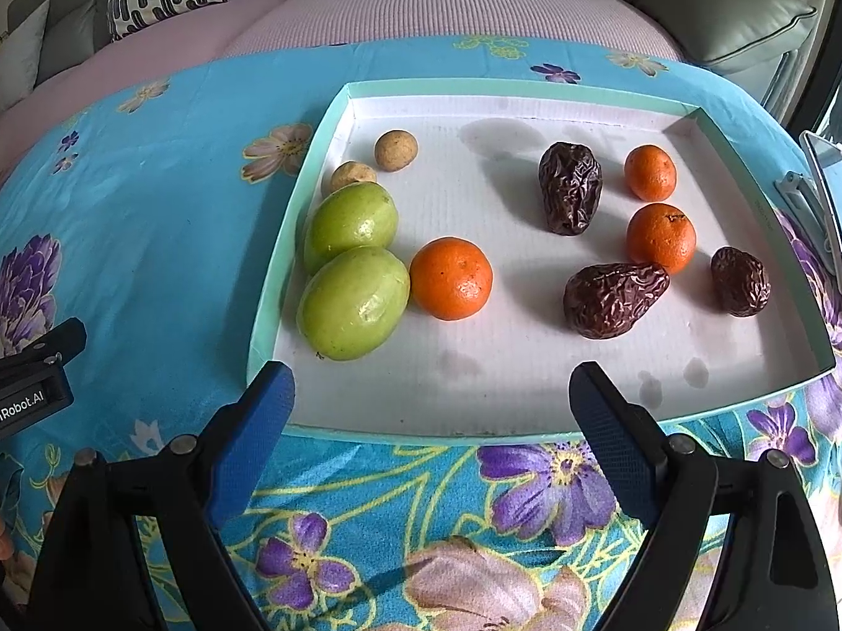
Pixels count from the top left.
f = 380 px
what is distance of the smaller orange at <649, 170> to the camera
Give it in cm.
That's 19.2 cm.
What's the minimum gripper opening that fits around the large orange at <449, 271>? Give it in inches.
1.3 in wide.
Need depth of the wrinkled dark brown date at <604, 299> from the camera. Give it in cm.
Roughly 14.7 cm.
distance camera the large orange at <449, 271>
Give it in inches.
Maybe 6.0 in.
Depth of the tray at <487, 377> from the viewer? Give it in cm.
15.5 cm or so.
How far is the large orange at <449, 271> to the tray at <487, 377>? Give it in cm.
That's roughly 4.9 cm.
